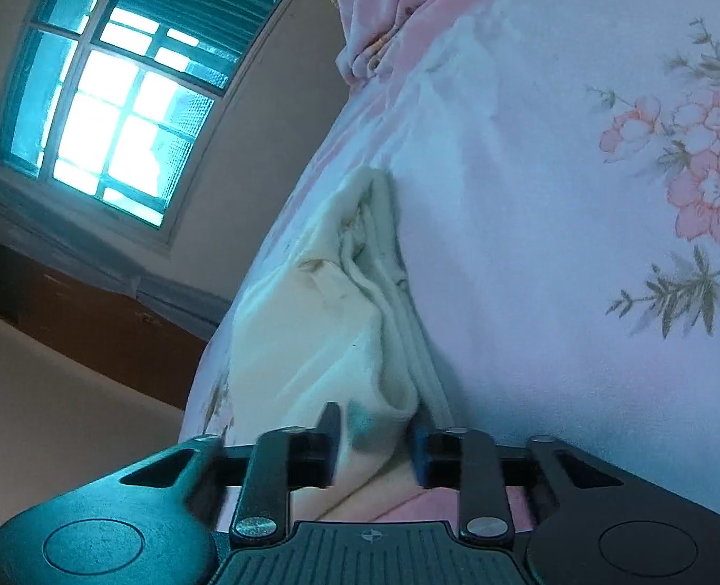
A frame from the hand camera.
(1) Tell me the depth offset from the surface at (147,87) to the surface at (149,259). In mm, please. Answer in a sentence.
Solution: The distance from the camera to the surface at (149,259) exceeds that to the surface at (147,87) by 373 millimeters.
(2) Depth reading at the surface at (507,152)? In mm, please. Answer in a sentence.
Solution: The surface at (507,152) appears at a camera distance of 174 millimeters.
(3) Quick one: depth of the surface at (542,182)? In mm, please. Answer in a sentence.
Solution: Seen from the camera, the surface at (542,182) lies at a depth of 143 millimeters.
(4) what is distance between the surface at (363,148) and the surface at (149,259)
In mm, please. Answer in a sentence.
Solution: As the crow flies, the surface at (363,148) to the surface at (149,259) is 1870 millimeters.
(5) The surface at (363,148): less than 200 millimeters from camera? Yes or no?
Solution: No
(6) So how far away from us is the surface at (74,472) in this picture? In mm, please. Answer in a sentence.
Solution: The distance between the lens and the surface at (74,472) is 1778 millimeters.
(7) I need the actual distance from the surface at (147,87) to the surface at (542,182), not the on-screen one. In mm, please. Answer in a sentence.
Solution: The distance of the surface at (147,87) from the surface at (542,182) is about 2045 millimeters.
